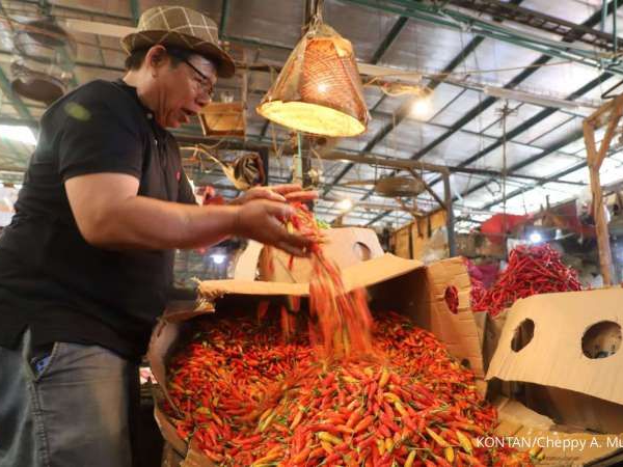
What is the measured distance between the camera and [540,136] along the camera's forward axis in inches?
451

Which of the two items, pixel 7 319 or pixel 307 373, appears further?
pixel 307 373

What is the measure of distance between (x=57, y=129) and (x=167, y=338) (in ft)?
3.07

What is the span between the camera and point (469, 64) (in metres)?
8.27

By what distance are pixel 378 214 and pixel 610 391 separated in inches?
747

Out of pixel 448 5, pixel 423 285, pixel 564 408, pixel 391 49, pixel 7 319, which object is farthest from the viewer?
pixel 391 49

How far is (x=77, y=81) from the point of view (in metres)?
9.24

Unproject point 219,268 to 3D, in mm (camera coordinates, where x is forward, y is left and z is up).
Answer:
(18154, 3879, -1472)

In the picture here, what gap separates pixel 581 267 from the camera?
9.84 metres

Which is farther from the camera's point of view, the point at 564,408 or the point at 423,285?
the point at 423,285

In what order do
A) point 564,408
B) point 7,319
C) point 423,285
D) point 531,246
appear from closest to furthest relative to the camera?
point 7,319 → point 564,408 → point 423,285 → point 531,246

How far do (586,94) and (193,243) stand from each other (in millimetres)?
10554

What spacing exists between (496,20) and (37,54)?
6386 mm

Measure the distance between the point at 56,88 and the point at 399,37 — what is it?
5.38 meters

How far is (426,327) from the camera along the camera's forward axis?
7.73ft

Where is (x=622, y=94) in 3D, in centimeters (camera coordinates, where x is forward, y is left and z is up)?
(552, -407, 181)

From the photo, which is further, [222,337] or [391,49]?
[391,49]

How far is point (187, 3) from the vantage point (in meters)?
6.72

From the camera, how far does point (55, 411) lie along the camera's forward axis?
130 centimetres

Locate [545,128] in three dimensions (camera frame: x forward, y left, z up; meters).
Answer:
(10.97, -6.08, 2.73)

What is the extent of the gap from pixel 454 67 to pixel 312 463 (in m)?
8.53

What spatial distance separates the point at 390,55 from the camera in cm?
797

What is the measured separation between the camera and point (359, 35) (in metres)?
7.47
